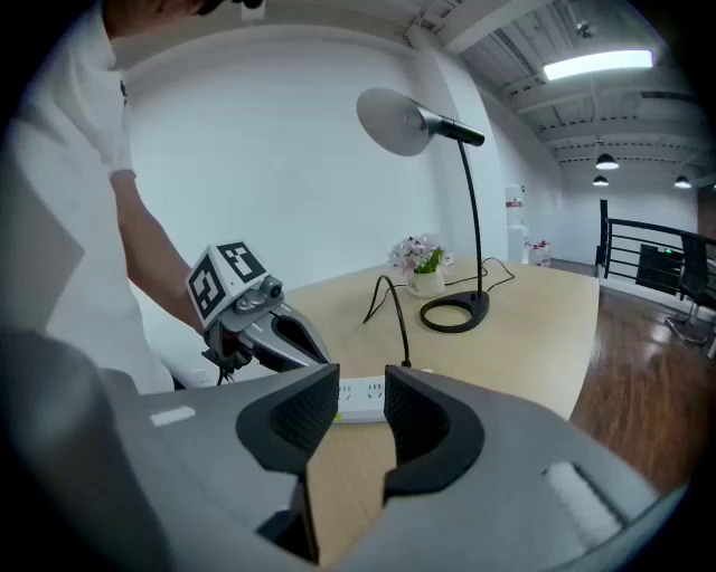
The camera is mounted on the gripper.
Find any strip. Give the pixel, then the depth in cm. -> (361, 400), 19.3 cm
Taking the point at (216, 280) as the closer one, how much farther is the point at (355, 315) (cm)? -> That's about 36.5 cm.
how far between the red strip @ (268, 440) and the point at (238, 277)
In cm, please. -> I can't see the red strip here.
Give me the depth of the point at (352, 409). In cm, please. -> Looks like 18.3 cm.
